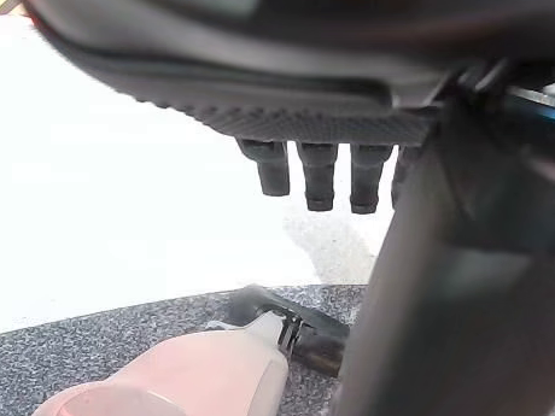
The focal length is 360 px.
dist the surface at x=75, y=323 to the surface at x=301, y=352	29.4 centimeters
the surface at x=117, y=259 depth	53.1 centimeters
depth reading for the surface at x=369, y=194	19.2 centimeters
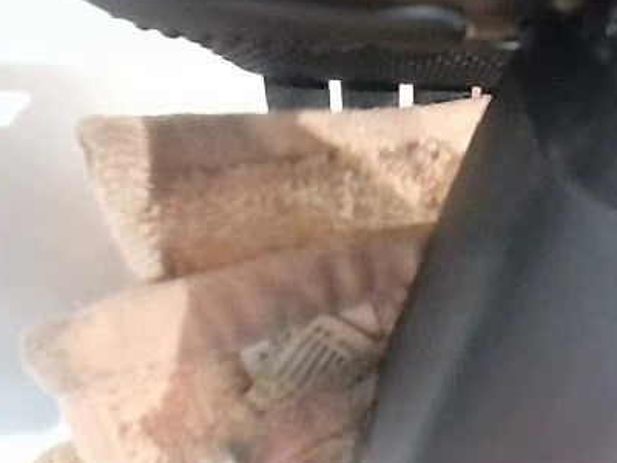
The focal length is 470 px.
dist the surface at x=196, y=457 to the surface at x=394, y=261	5.2 centimeters
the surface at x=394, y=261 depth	8.6 centimeters
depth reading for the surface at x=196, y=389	9.4 centimeters
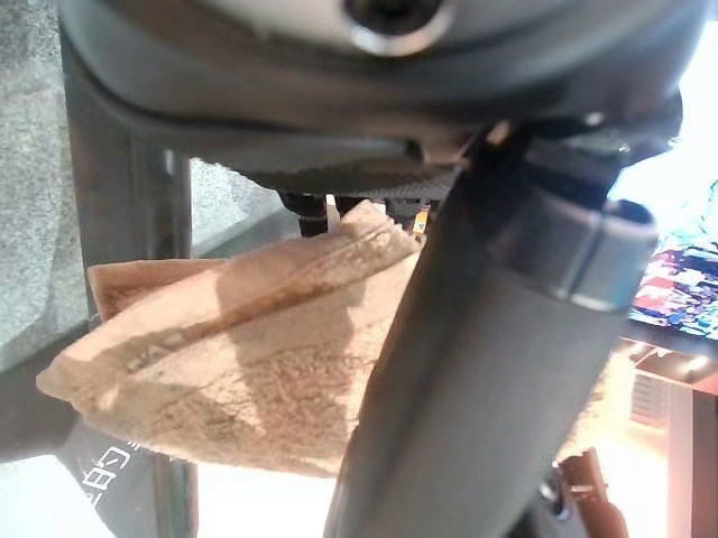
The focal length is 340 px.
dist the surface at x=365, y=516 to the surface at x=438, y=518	1.7 centimeters
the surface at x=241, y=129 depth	5.6 centimeters
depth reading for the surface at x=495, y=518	6.9 centimeters
